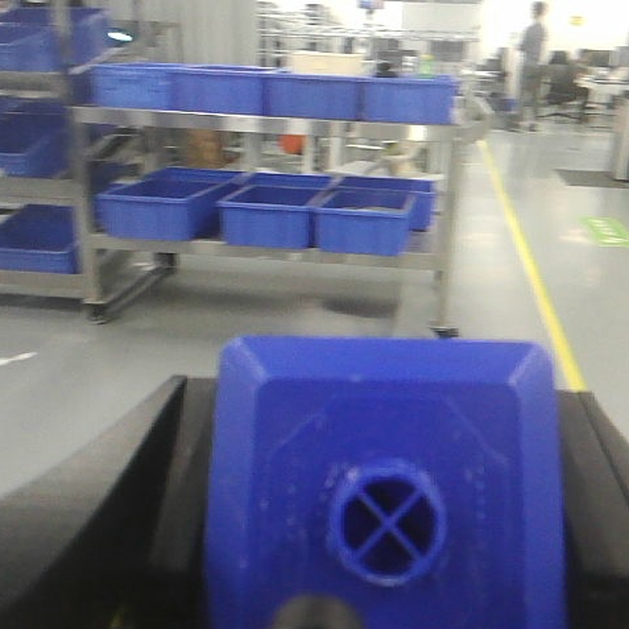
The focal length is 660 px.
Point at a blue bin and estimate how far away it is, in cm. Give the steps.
Pixel: (387, 480)
Edges: (210, 485), (561, 485)
Apparent size = 561 − 210 = 351 px
Actual size ≈ 4.4 cm
Depth = focal length × actual size / apparent size = 660 × 4.4 / 351 = 8.3 cm
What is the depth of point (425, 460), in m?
0.081
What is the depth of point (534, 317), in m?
2.716
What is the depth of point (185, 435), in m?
0.099
